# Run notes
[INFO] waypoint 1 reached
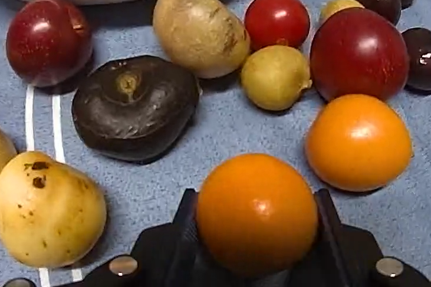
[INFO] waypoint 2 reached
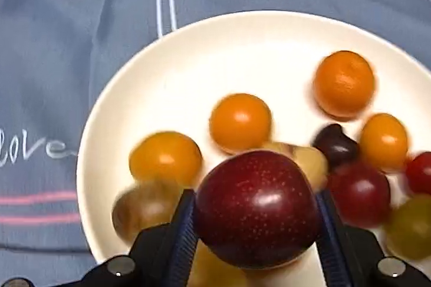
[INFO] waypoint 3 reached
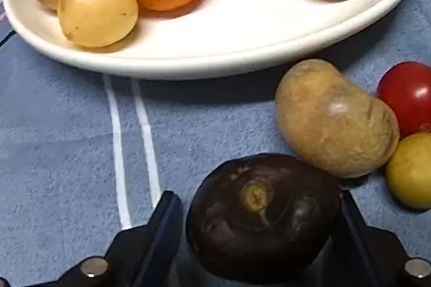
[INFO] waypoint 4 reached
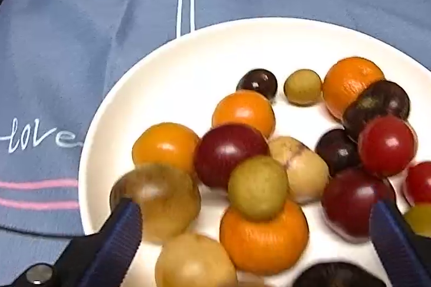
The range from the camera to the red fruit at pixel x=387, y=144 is sixteen centimetres.
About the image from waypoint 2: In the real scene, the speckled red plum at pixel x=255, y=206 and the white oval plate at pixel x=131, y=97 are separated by sixteen centimetres, point to point.
